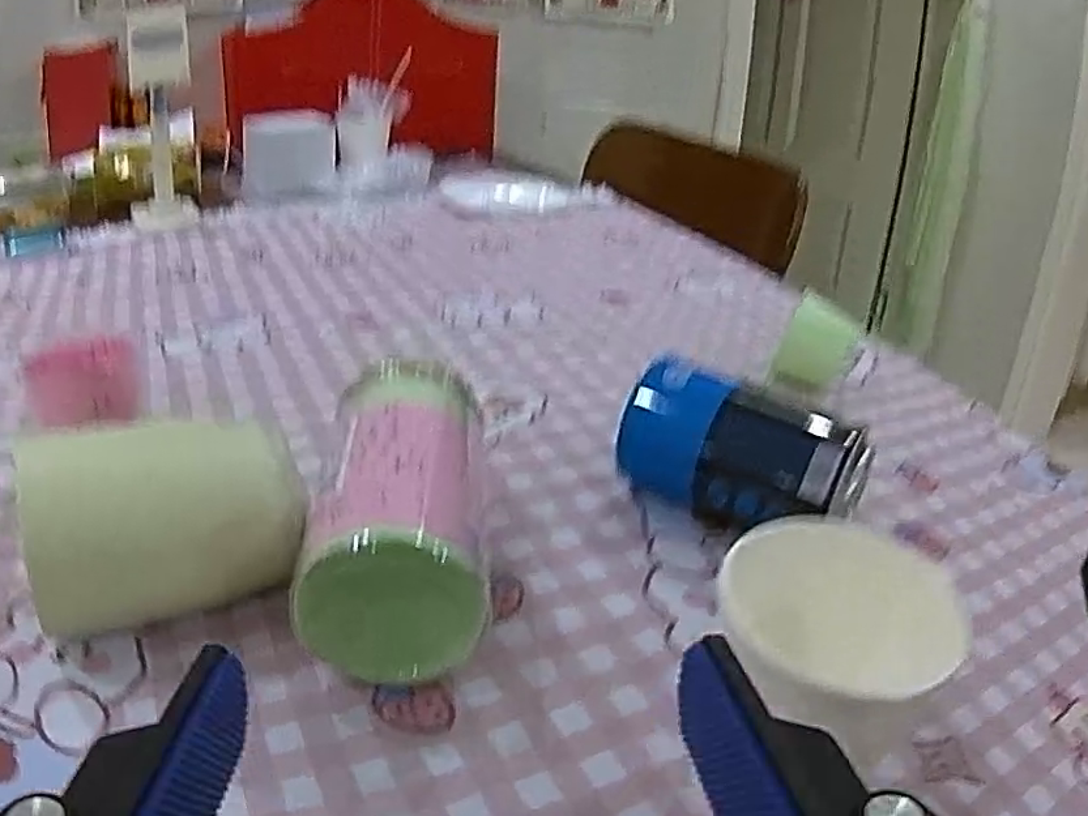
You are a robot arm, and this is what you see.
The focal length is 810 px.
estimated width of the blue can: 6.7 centimetres
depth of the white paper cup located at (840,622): 22.2 centimetres
